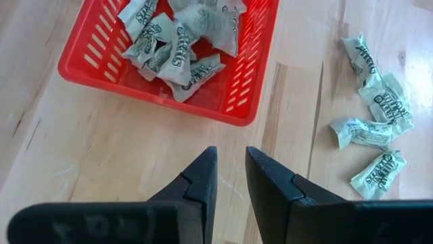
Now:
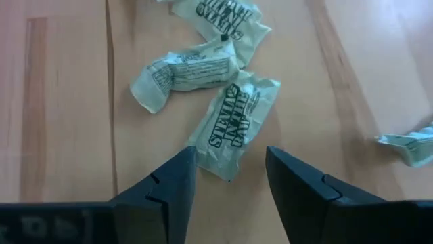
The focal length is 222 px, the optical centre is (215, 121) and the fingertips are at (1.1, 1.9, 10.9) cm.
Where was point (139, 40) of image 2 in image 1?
[335, 100]
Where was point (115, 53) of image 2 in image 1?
[321, 103]
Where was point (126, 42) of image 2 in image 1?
[328, 98]
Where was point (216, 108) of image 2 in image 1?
[374, 161]
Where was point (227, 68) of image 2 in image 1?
[385, 140]
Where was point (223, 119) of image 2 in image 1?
[376, 170]
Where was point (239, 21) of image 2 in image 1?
[399, 115]
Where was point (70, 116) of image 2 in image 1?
[290, 132]
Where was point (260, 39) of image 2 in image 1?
[406, 130]
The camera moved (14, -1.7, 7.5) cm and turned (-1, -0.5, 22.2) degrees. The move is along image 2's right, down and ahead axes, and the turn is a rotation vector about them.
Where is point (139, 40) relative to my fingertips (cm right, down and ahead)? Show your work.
Same point in image 1: (335, 100)
Lens distortion: small
Without the rotation = (335, 100) rotated by (1, 0.5, -22.2) degrees = (320, 52)
Disparity in x = 320 - 139 = 181 px
Pixels from centre = 320 - 215 = 105 px
Depth = (focal length * move right - pixels from centre * move ahead) / disparity = (222 * 14 - 105 * 7.5) / 181 = (3108 - 787.5) / 181 = 2320.5 / 181 = 12.8 cm
Right of the camera = (x - centre x) * depth / focal length = (139 - 215) * 12.8 / 222 = -4.4 cm
Down from the camera = (y - centre y) * depth / focal length = (40 - 121) * 12.8 / 222 = -4.7 cm
Offset = (right, down, depth) - fingertips = (-4.4, -4.7, 12.8) - (1.1, 1.9, 10.9) = (-5.5, -6.6, 1.9) cm
If I closed now, would that point be between the fingertips? no
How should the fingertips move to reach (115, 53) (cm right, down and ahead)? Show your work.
Same point in image 1: (321, 103)
Lens distortion: small
Without the rotation = (321, 103) rotated by (1, 0.5, -22.2) degrees = (308, 60)
Disparity in x = 308 - 115 = 193 px
Pixels from centre = 308 - 215 = 93 px
Depth = (focal length * move right - pixels from centre * move ahead) / disparity = (222 * 14 - 93 * 7.5) / 193 = (3108 - 697.5) / 193 = 2410.5 / 193 = 12.5 cm
Right of the camera = (x - centre x) * depth / focal length = (115 - 215) * 12.5 / 222 = -5.6 cm
Down from the camera = (y - centre y) * depth / focal length = (53 - 121) * 12.5 / 222 = -3.8 cm
Offset = (right, down, depth) - fingertips = (-5.6, -3.8, 12.5) - (1.1, 1.9, 10.9) = (-6.7, -5.7, 1.6) cm
If I closed now, would that point be between the fingertips? no
